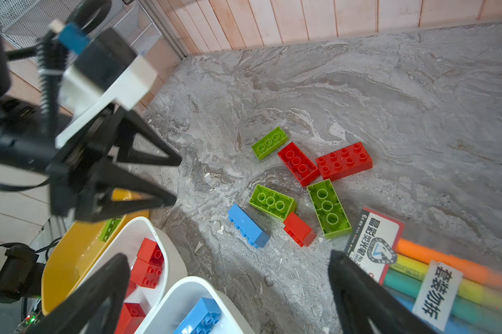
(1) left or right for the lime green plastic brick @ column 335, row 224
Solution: right
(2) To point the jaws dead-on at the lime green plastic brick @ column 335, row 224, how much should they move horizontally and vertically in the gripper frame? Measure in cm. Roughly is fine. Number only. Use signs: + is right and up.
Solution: (14, -10)
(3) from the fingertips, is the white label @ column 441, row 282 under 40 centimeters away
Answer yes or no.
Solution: yes
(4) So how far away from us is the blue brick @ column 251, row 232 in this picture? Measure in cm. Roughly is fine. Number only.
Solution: 29
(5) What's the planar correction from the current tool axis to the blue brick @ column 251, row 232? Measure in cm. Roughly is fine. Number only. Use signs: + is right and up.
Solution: (4, -14)
